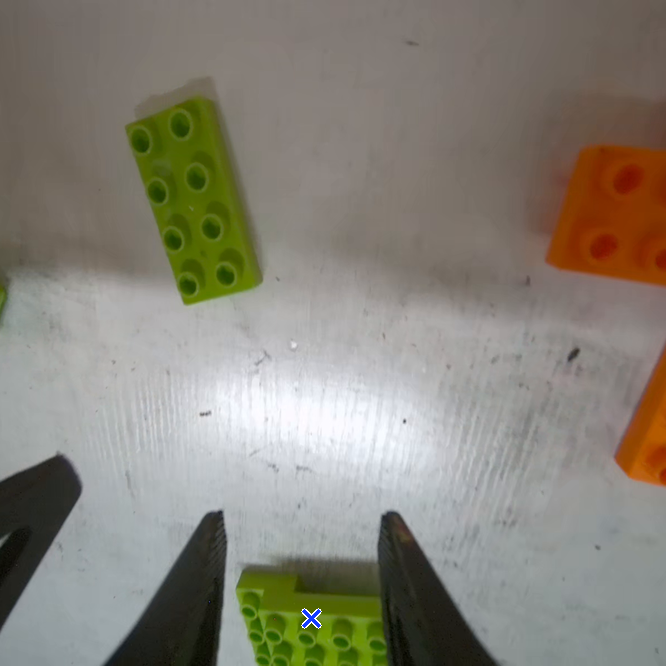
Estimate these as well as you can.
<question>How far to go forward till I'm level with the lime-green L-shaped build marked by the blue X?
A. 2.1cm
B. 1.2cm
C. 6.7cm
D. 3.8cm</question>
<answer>D. 3.8cm</answer>
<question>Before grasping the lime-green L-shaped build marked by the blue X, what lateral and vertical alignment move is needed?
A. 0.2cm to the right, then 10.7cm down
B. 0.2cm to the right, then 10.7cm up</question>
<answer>A. 0.2cm to the right, then 10.7cm down</answer>
